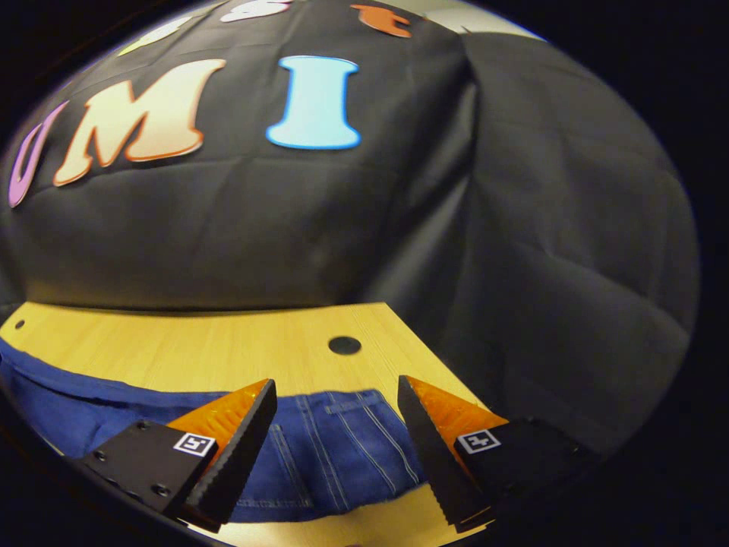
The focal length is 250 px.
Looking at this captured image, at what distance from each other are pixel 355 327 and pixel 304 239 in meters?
0.206

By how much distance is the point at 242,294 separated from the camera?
0.419 meters

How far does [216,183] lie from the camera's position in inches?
12.69

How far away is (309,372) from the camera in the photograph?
300 mm

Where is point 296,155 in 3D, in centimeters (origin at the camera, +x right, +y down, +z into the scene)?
(-11.2, -23.4, 36.4)

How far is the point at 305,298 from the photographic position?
0.482 meters

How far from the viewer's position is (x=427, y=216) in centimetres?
54.8

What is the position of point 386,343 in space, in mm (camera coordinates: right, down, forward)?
(40, 135, 401)

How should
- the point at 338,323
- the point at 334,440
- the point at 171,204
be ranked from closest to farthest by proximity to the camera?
the point at 334,440
the point at 171,204
the point at 338,323

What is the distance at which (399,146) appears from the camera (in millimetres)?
439

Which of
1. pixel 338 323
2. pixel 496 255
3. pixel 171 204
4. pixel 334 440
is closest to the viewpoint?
pixel 334 440

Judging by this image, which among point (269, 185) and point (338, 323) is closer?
point (269, 185)

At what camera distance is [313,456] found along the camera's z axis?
166mm

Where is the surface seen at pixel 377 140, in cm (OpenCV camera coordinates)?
(3.3, -29.7, 41.4)

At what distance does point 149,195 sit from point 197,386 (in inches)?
14.05

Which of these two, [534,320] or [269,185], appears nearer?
[269,185]

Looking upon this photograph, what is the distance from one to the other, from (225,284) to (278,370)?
0.709 feet

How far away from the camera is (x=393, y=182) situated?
1.530 feet

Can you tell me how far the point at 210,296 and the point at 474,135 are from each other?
31.13 inches

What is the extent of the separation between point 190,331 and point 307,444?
29.9cm

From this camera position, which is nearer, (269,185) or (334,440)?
(334,440)

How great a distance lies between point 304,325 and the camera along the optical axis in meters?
0.423

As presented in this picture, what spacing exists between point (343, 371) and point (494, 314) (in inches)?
18.01
